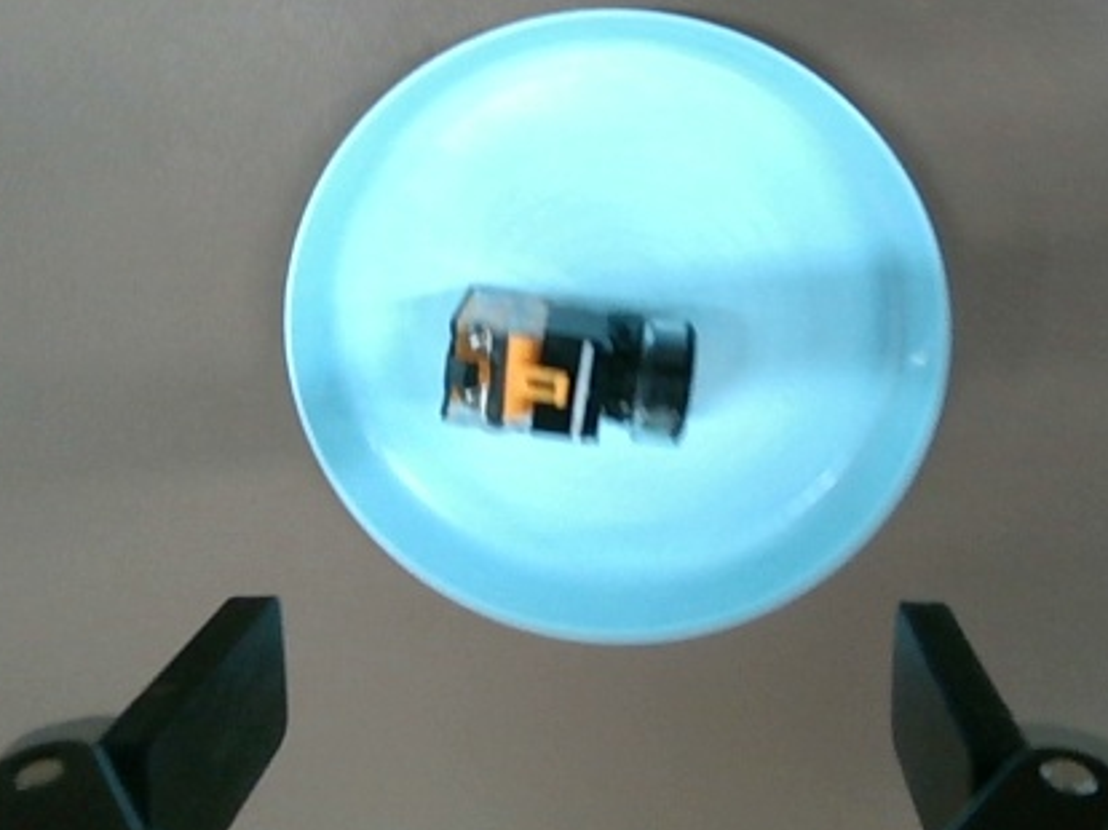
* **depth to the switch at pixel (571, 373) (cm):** 27.5
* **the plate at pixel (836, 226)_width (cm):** 18.6
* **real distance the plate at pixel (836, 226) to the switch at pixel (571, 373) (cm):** 8.5
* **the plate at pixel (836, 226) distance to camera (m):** 0.292
